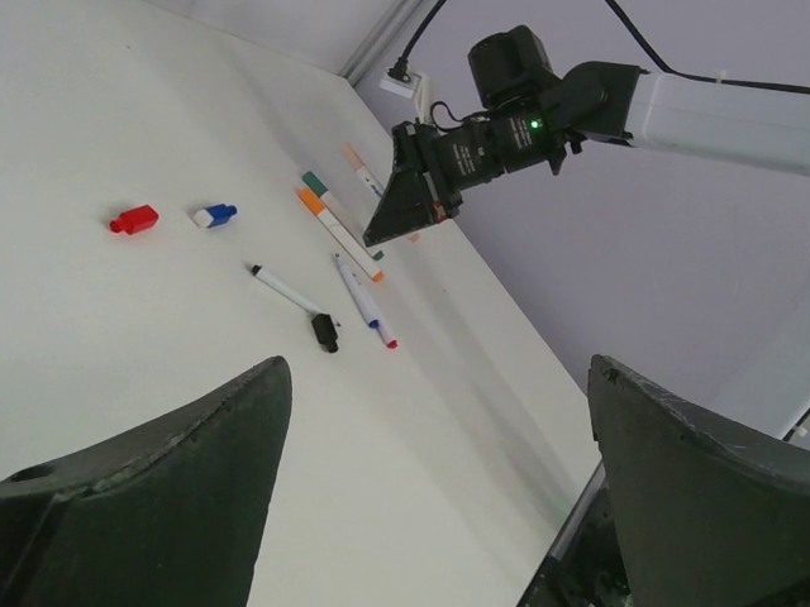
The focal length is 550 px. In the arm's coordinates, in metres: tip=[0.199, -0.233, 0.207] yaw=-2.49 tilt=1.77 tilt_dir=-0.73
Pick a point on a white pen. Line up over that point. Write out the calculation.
White pen: pixel (368, 310)
Spot straight below the gripper: below the image
Gap right in the image ~ 0.080 m
Gap up in the image ~ 0.306 m
Image right, in the arm's axes = (cos(yaw), sin(yaw)) = (cos(-2.49), sin(-2.49)) = (-0.795, -0.606)
Image up, in the arm's axes = (-sin(yaw), cos(yaw)) = (0.606, -0.795)
Move = gap right * image right + gap up * image up = 0.080 * (-0.795, -0.606) + 0.306 * (0.606, -0.795) = (0.122, -0.292) m
New position = tip + move = (0.199, -0.233) + (0.122, -0.292) = (0.321, -0.525) m
Length of the move = sqrt(0.122**2 + (-0.292)**2) = 0.316 m
Already lined up (within 0.02 m)? 0.316 >= 0.02, so no
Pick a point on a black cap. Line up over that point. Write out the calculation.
Black cap: pixel (324, 328)
Spot straight below the gripper: below the image
Gap right in the image ~ 0.042 m
Gap up in the image ~ 0.242 m
Image right, in the arm's axes = (cos(yaw), sin(yaw)) = (cos(-2.49), sin(-2.49)) = (-0.795, -0.606)
Image up, in the arm's axes = (-sin(yaw), cos(yaw)) = (0.606, -0.795)
Move = gap right * image right + gap up * image up = 0.042 * (-0.795, -0.606) + 0.242 * (0.606, -0.795) = (0.113, -0.218) m
New position = tip + move = (0.199, -0.233) + (0.113, -0.218) = (0.312, -0.451) m
Length of the move = sqrt(0.113**2 + (-0.218)**2) = 0.246 m
Already lined up (within 0.02 m)? 0.246 >= 0.02, so no
